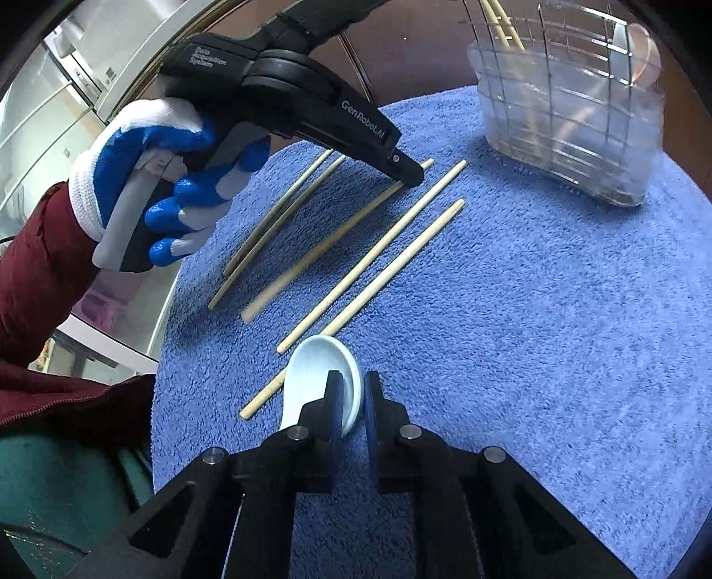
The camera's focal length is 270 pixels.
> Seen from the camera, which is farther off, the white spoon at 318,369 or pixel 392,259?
Pixel 392,259
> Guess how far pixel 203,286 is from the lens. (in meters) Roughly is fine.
Approx. 0.23 m
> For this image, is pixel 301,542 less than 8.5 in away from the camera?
Yes
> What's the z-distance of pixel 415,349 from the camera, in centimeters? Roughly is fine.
Approx. 13 cm
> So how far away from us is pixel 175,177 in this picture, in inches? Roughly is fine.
Approx. 4 in
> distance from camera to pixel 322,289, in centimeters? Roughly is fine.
Approx. 17 cm
